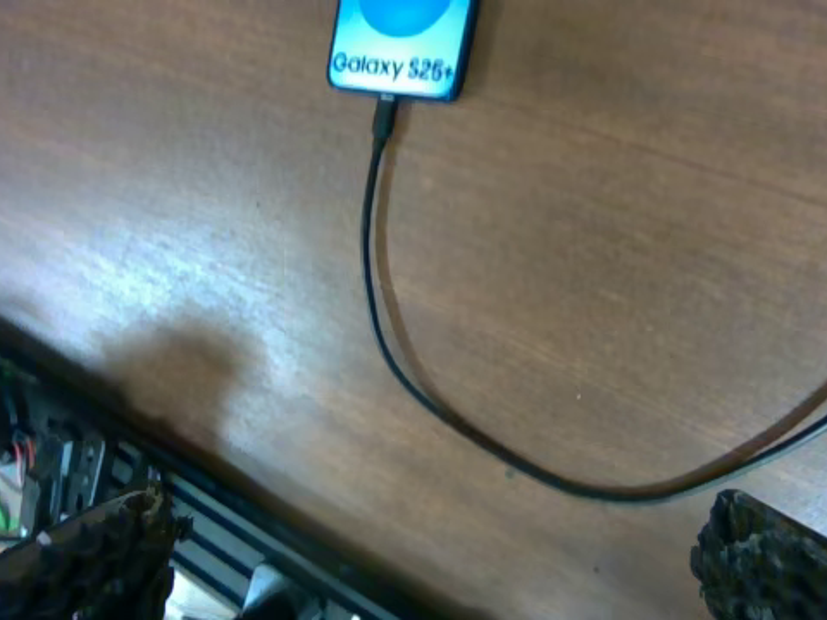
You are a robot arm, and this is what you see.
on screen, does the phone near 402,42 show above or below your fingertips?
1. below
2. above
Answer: 2. above
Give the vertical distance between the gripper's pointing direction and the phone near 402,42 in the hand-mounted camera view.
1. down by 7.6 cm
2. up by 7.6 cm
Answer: 2. up by 7.6 cm
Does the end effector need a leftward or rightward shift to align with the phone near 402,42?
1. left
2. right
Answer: 1. left
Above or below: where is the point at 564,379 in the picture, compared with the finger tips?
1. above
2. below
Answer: 1. above
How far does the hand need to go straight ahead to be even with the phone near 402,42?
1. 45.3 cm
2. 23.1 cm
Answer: 2. 23.1 cm
